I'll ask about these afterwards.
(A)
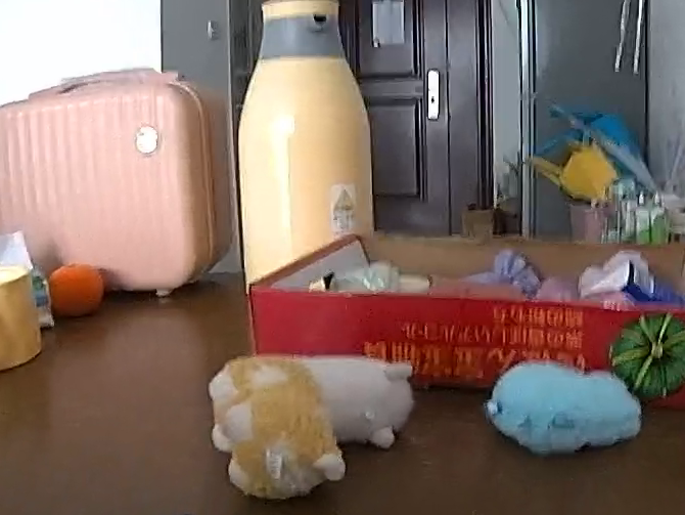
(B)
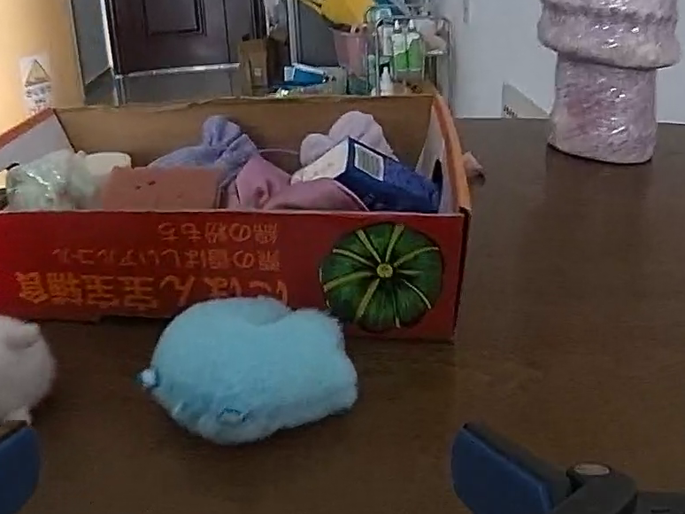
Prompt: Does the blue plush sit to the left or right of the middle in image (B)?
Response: left

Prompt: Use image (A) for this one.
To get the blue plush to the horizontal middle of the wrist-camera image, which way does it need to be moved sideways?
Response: left

